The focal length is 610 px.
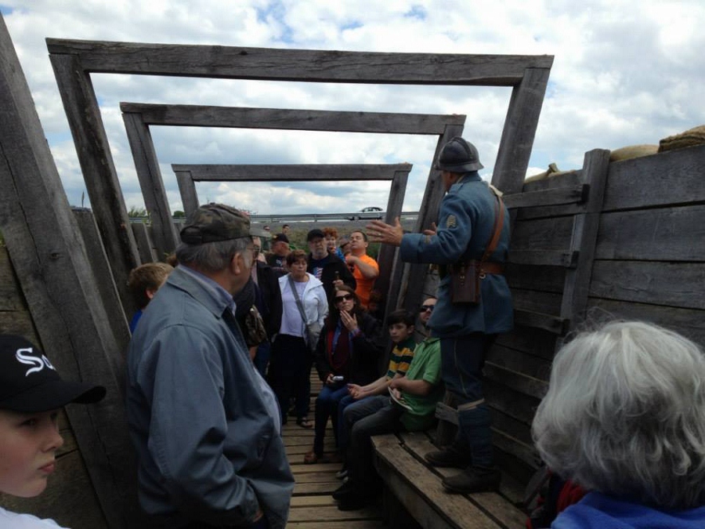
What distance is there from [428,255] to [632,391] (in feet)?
6.74

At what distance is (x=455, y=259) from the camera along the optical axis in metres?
3.18

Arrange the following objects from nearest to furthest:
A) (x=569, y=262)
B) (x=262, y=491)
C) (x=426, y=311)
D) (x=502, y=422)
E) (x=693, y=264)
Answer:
1. (x=262, y=491)
2. (x=693, y=264)
3. (x=569, y=262)
4. (x=502, y=422)
5. (x=426, y=311)

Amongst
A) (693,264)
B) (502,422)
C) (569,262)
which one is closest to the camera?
(693,264)

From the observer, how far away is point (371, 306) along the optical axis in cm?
736

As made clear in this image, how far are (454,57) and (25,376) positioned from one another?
358 centimetres

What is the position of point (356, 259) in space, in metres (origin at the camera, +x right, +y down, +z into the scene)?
(0.05, -0.06, 7.24)

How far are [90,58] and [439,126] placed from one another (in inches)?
138

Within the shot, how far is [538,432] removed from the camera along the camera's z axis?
1307 mm

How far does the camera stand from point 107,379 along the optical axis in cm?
230

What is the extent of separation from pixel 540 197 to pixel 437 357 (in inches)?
56.6

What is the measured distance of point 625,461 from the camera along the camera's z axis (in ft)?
3.72

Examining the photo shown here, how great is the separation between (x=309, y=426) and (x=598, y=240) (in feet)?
13.7

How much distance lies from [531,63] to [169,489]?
3.47 meters

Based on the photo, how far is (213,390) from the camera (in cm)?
177

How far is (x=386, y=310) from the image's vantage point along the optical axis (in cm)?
702

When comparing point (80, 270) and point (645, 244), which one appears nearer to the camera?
point (80, 270)

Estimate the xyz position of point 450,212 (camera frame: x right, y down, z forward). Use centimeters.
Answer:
(51, -27, 324)

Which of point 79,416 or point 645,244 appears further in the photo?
point 645,244

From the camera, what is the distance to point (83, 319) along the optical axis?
2225 millimetres

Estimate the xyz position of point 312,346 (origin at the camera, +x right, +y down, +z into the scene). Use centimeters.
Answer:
(-42, 84, 632)

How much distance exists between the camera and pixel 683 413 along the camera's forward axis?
113 centimetres

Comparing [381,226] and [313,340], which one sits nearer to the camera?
[381,226]
